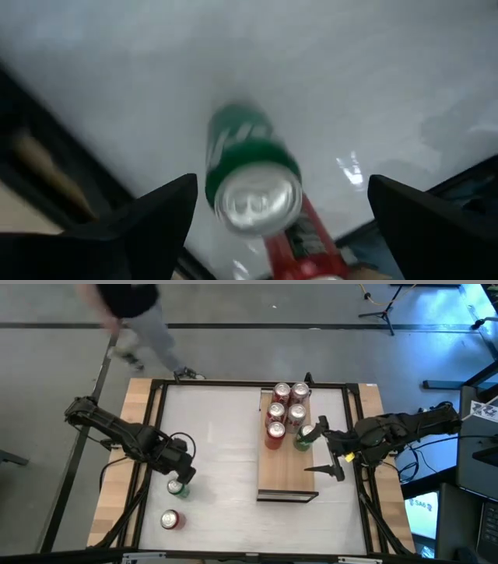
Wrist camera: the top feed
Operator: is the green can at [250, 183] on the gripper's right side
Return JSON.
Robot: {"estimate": false}
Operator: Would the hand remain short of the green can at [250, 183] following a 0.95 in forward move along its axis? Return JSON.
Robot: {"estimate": true}
